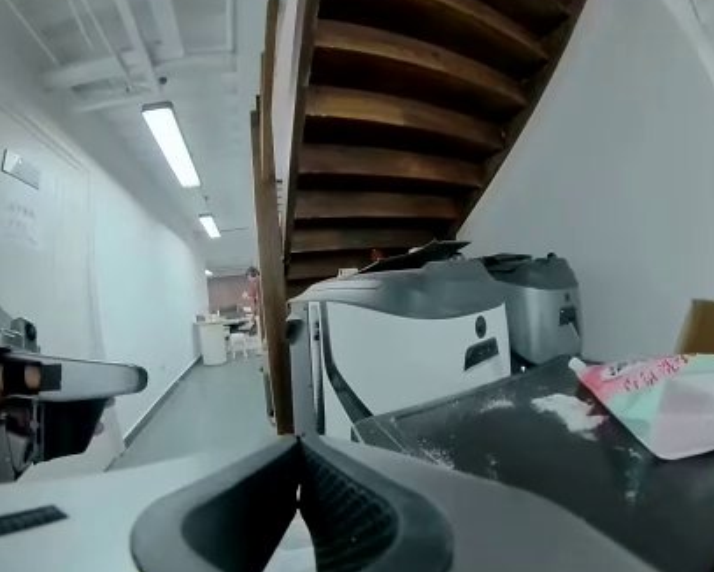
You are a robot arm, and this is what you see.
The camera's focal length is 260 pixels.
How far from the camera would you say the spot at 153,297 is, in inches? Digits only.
90.1

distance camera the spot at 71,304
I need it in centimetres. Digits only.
98.5

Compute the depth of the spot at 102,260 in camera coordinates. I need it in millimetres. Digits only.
1388

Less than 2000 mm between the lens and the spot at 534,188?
yep

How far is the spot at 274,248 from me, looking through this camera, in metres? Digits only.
1.589

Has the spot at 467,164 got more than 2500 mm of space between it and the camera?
nope

